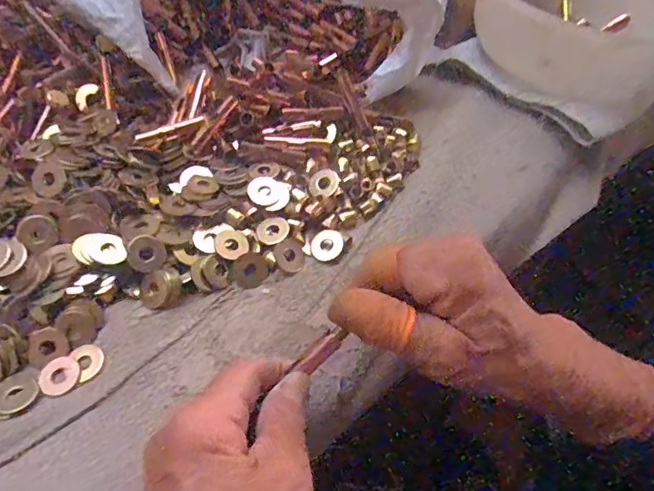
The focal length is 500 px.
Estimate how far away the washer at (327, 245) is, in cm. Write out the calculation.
Endpoints: (310, 245), (344, 245)
True size ≈ 2.2 cm
Apparent size = 344 - 310 = 34 px
Distance = focal length × true size / apparent size = 500 × 2.2 / 34 = 32.4 cm
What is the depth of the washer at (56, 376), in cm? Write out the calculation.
Endpoints: (38, 376), (79, 376)
True size ≈ 2.2 cm
Apparent size = 79 - 38 = 41 px
Distance = focal length × true size / apparent size = 500 × 2.2 / 41 = 26.8 cm
